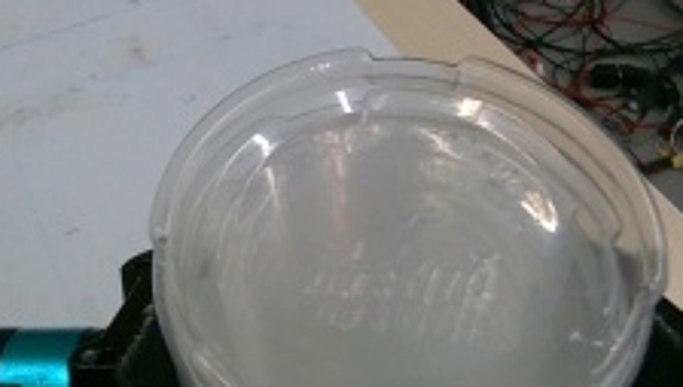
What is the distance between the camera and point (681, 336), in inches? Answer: around 3.1 inches
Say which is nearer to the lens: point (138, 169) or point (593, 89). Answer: point (138, 169)
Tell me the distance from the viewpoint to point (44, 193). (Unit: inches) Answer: around 12.0 inches
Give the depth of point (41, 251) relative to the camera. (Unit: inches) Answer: around 11.1 inches
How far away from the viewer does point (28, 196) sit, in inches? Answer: around 11.9 inches
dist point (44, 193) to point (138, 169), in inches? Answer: around 1.8 inches
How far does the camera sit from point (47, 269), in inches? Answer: around 10.9 inches
